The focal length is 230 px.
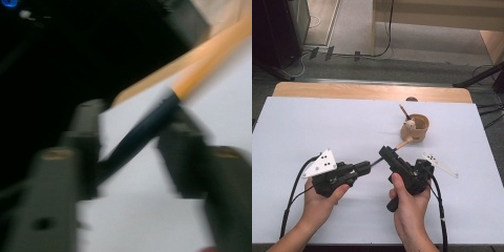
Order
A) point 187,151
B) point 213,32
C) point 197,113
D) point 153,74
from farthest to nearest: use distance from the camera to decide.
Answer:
point 213,32 → point 153,74 → point 197,113 → point 187,151

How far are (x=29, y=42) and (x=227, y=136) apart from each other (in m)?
1.291

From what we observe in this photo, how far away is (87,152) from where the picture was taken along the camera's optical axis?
8.1 centimetres

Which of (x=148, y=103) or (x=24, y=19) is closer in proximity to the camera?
(x=148, y=103)

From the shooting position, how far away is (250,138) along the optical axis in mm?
230

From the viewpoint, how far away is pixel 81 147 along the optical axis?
8.1 cm

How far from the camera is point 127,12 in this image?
1294 millimetres

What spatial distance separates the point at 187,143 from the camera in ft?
0.262

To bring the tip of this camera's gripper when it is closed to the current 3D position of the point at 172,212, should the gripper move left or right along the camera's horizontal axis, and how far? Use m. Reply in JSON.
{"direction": "right", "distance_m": 0.045}

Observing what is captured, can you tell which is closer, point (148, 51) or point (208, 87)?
point (208, 87)

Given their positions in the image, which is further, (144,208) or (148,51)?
(148,51)

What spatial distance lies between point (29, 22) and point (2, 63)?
29.1 cm

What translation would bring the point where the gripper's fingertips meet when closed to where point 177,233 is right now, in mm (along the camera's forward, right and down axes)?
(107, 46, 96)

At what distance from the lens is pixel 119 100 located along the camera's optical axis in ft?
2.145

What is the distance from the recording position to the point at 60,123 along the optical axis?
1.311 m

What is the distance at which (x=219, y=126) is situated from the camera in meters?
0.271

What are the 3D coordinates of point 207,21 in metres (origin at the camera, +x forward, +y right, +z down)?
(2.067, 0.723, -0.933)

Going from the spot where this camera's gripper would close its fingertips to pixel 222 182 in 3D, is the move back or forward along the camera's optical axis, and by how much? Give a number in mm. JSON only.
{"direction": "back", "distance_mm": 51}

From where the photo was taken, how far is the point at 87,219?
348 mm

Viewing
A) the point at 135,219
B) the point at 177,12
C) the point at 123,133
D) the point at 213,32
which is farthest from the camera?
the point at 213,32

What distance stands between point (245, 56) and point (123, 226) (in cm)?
27.8

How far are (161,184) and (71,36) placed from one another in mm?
1292

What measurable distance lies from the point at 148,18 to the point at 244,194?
4.796ft

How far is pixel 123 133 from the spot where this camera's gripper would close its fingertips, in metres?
0.335

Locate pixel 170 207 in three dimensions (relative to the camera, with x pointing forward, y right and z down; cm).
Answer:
(24.7, 4.7, 8.7)

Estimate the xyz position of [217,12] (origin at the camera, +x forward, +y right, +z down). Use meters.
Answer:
(2.257, 0.891, -1.099)

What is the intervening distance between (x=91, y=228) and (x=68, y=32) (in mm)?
1272
